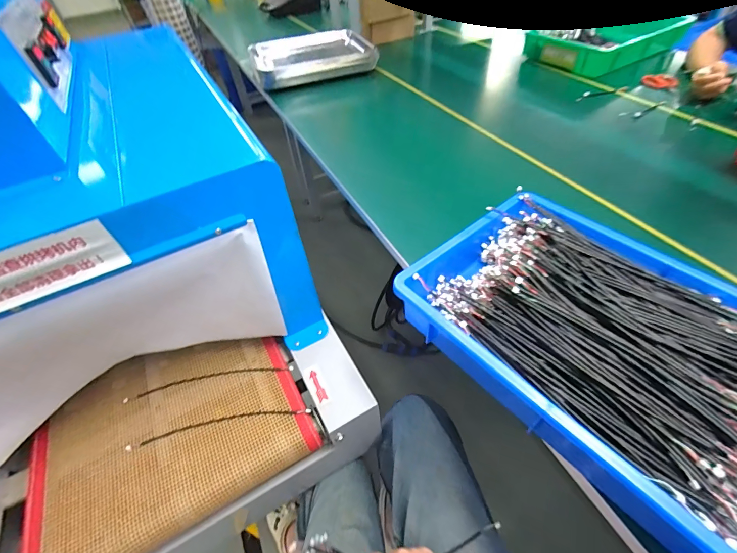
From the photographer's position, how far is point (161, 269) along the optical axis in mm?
425

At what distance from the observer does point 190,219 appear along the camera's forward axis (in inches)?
15.42

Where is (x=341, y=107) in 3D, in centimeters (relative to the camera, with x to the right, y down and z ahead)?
(-9.7, -60.4, 123.4)

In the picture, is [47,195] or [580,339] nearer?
[580,339]

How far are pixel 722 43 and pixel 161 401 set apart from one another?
1.62 meters

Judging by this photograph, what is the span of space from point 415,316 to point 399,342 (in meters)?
0.81

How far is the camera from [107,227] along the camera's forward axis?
354 mm

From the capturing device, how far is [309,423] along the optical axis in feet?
1.73

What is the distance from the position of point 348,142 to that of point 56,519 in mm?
1252

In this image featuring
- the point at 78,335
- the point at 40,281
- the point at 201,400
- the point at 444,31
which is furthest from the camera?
the point at 444,31

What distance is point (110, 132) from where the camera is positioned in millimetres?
651

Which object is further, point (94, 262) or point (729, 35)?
point (729, 35)

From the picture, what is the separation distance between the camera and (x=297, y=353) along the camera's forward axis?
598 millimetres

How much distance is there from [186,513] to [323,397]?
0.24m

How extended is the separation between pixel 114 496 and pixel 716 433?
0.71 m

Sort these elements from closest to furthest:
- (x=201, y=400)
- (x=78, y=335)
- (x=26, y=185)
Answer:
(x=26, y=185) → (x=78, y=335) → (x=201, y=400)

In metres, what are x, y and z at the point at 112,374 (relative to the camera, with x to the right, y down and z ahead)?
(-0.447, 0.172, 0.603)

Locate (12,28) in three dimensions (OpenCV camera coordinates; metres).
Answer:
(-0.444, -0.309, 0.430)

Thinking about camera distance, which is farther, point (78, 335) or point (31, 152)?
point (78, 335)

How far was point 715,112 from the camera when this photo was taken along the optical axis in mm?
826

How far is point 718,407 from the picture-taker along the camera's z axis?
1.008 feet

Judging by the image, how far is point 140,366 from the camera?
2.027 feet

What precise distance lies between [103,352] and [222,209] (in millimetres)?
312
